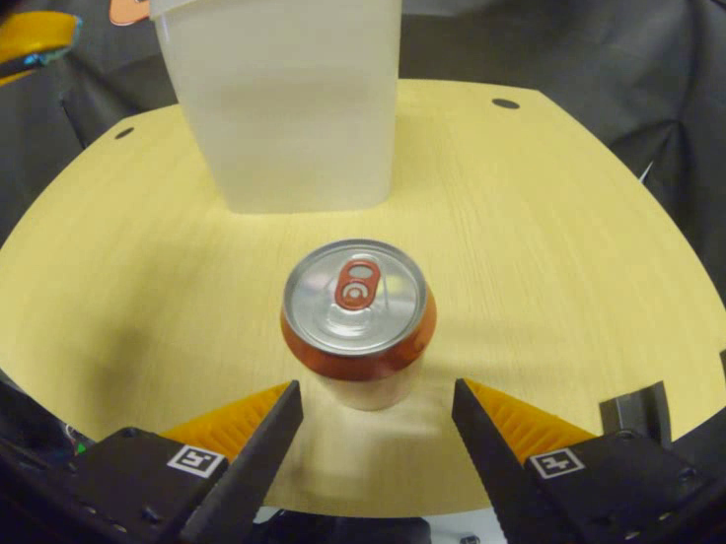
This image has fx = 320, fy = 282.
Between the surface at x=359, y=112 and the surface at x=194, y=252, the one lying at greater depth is the surface at x=194, y=252.
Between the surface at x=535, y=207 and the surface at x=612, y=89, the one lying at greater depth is the surface at x=612, y=89.
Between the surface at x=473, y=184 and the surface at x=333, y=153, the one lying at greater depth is the surface at x=473, y=184.
